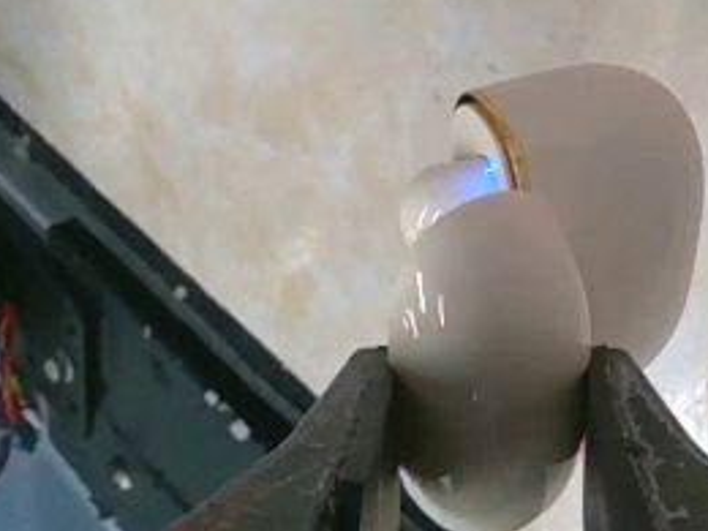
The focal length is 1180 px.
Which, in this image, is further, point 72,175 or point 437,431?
point 72,175

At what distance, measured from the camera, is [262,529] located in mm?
92

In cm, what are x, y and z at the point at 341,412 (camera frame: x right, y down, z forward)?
(-0.1, 1.5, 12.1)

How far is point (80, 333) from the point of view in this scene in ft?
1.63

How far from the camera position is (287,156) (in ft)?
1.15

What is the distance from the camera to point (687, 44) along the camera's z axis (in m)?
0.22

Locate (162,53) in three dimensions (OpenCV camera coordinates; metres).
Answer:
(-0.061, -0.069, 0.393)

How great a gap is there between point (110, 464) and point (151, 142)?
161 millimetres

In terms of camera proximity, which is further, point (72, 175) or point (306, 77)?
point (72, 175)

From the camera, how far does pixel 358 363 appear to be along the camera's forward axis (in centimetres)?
13.8

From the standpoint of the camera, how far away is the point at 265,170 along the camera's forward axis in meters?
0.36

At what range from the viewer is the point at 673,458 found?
0.10 m

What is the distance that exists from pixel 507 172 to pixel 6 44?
0.40m

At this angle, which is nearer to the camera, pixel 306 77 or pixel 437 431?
pixel 437 431

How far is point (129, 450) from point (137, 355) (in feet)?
0.16

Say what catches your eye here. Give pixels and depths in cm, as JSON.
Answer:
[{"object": "pale cream charging case", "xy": [496, 328], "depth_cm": 12.4}]

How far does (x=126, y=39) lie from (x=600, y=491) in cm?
32.0

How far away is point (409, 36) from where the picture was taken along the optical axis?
28.8 centimetres
